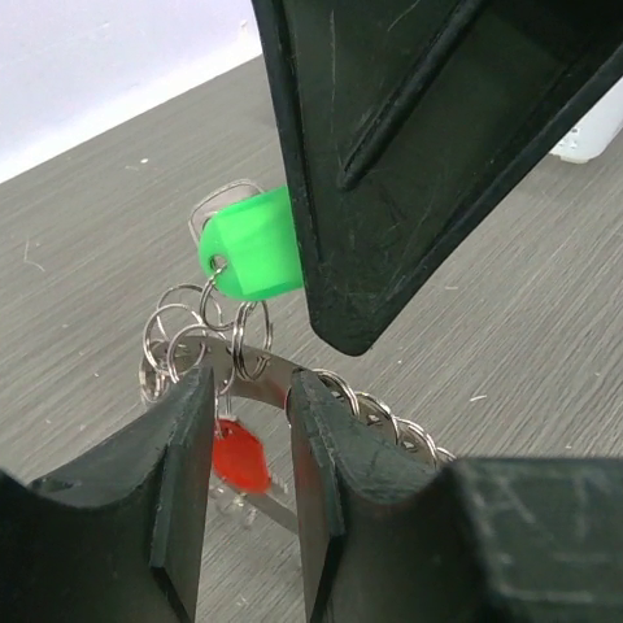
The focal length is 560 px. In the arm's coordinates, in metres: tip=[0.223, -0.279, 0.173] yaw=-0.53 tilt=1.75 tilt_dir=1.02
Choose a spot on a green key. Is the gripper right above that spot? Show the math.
Green key: at (247, 236)
Spot straight below the gripper: (251, 382)
Offset right in the picture: about 0.006 m
Offset up in the picture: about 0.000 m
Picture right, in the arm's axes = (cos(yaw), sin(yaw)) = (cos(-0.53), sin(-0.53)) = (0.863, -0.506)
Picture up, in the arm's axes = (-sin(yaw), cos(yaw)) = (0.506, 0.863)
Move = offset right * picture right + offset up * picture up = 0.006 * (0.863, -0.506) + 0.000 * (0.506, 0.863) = (0.005, -0.003) m
New position = tip + move = (0.223, -0.279) + (0.005, -0.003) = (0.228, -0.282) m
Length of the move = sqrt(0.005^2 + (-0.003)^2) = 0.006 m
Lined up (within 0.02 m)? 0.006 < 0.02, so yes
